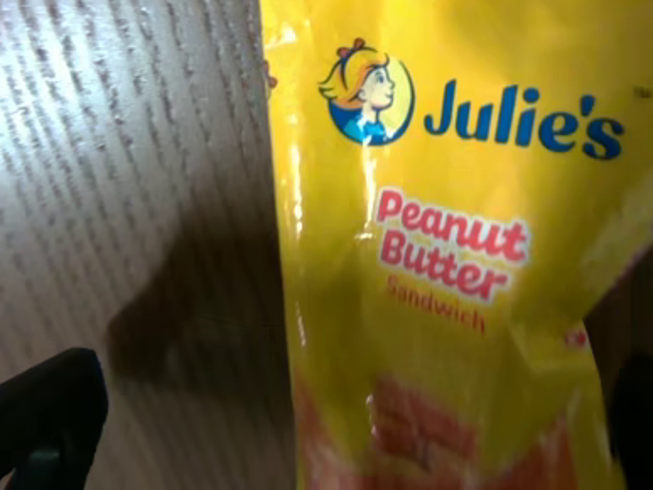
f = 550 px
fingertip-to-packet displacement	2 cm to the right; 6 cm up; 0 cm back
